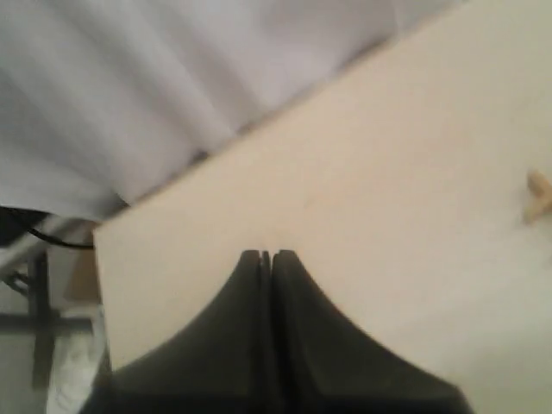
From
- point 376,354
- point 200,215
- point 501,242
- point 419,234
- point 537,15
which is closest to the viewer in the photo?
point 376,354

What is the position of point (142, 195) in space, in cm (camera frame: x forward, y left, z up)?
(49.5, 15.3, -0.9)

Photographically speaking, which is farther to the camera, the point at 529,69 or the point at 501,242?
the point at 529,69

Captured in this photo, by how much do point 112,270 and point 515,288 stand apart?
15.51 inches

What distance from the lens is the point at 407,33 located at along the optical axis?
421mm

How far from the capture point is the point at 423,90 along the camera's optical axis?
383mm

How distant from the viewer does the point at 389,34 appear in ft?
1.415

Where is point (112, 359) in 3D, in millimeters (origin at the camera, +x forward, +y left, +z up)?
(428, 162, -171)

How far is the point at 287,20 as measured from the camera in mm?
379

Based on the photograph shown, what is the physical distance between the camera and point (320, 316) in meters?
0.080

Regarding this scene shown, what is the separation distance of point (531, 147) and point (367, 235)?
0.448ft

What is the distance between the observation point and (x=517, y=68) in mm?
350

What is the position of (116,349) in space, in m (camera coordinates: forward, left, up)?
(0.431, 0.159, -0.163)

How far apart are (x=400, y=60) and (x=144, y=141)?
0.262 metres

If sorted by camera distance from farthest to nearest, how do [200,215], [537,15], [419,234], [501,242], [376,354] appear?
1. [200,215]
2. [537,15]
3. [419,234]
4. [501,242]
5. [376,354]

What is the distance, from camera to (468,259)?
1.004 feet

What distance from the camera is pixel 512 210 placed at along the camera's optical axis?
0.305 metres

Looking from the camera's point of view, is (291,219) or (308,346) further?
(291,219)

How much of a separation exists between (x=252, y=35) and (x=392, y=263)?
0.747ft

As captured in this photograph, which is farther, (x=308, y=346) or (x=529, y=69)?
(x=529, y=69)

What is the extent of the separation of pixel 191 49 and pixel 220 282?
21.1 cm

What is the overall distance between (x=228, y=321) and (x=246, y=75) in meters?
0.355

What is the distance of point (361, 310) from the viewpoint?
328mm
